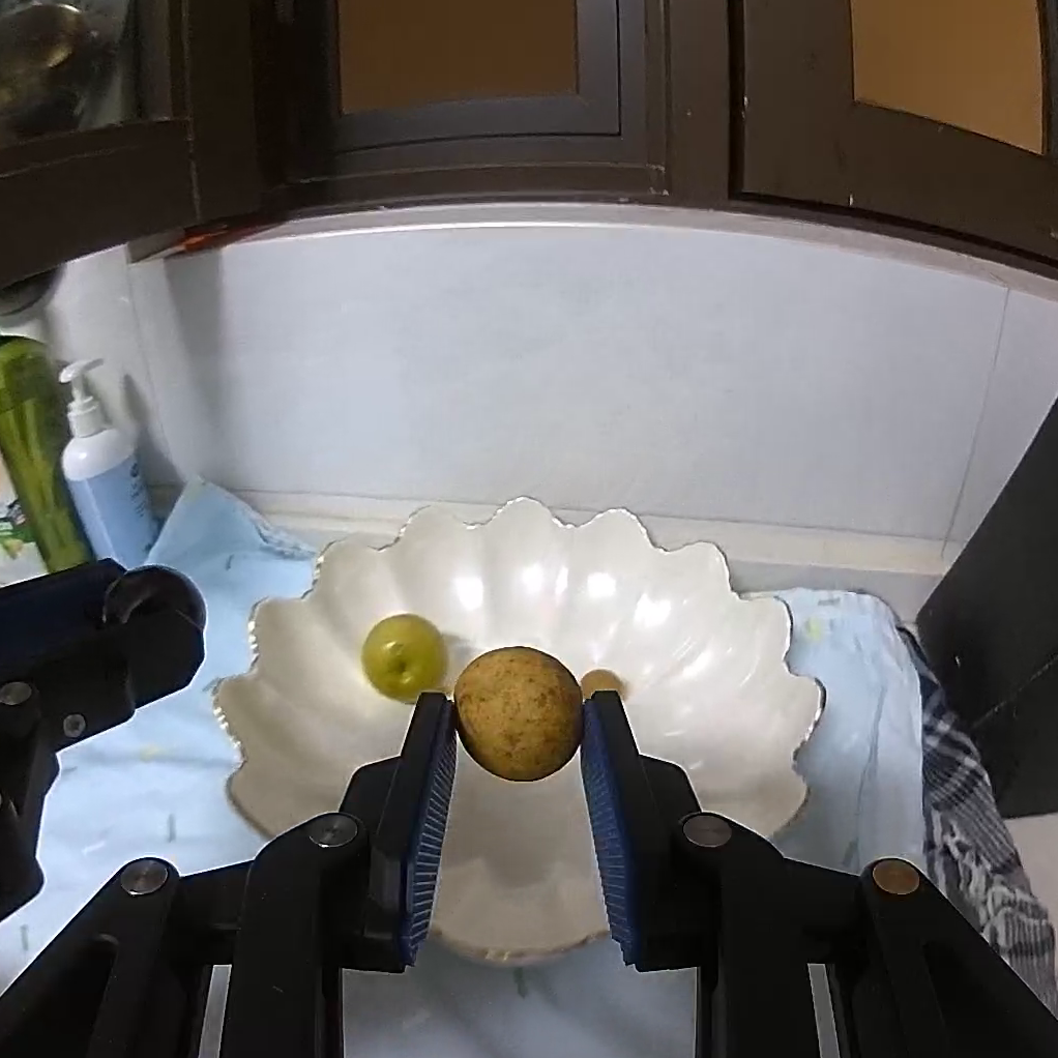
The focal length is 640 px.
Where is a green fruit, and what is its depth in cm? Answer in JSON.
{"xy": [402, 650], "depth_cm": 32.7}
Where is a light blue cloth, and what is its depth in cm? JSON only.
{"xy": [148, 756], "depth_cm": 31.0}
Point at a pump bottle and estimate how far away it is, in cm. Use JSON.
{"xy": [98, 473], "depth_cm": 39.0}
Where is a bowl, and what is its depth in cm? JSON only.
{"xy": [716, 633], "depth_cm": 33.6}
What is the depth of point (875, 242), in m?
0.312
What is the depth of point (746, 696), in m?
0.299
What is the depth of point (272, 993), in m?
0.050
